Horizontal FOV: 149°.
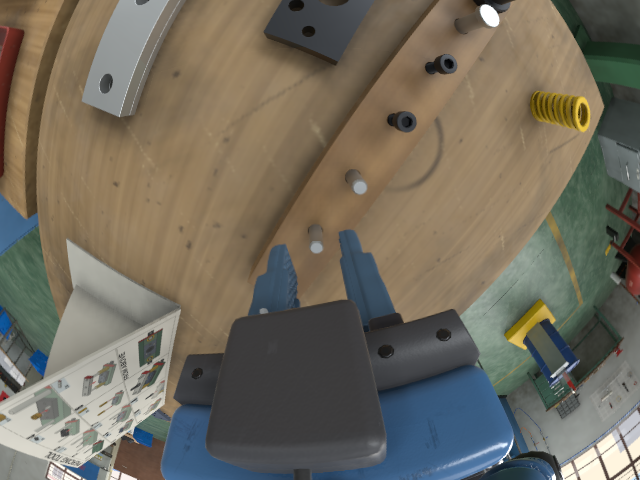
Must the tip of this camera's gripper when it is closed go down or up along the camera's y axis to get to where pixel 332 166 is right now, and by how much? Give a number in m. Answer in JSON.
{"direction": "up", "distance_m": 0.061}

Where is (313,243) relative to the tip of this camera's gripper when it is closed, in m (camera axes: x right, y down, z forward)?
(-0.002, -0.008, 0.006)

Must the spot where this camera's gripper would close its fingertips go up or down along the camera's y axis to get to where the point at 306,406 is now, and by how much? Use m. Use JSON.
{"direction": "down", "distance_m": 0.017}

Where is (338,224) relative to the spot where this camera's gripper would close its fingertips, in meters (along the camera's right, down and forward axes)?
(0.016, -0.022, 0.028)

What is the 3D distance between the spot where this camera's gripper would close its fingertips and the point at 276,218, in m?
0.067

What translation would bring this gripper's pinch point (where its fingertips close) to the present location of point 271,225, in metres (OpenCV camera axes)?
(-0.040, -0.023, 0.052)

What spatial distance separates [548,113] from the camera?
0.139 metres

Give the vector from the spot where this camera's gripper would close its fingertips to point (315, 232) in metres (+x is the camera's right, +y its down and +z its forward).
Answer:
(-0.001, -0.015, 0.017)

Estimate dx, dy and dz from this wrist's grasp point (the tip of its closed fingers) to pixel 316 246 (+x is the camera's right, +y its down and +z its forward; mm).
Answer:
(0, -6, 7)

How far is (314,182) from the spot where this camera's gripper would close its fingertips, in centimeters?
5.2

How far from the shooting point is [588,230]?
130.5 cm

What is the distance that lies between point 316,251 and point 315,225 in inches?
1.01

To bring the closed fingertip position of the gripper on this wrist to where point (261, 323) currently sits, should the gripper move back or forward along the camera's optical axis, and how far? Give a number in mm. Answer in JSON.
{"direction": "back", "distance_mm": 105}

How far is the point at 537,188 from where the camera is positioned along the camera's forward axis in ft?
0.658

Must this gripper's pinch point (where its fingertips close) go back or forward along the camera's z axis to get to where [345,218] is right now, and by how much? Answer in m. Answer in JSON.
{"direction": "forward", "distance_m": 0.026}

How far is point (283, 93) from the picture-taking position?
0.157 meters

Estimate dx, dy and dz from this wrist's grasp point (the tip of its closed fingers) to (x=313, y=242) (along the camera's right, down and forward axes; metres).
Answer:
(-0.002, -0.008, 0.007)

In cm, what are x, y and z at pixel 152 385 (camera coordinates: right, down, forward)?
(-28.6, 24.9, 29.9)
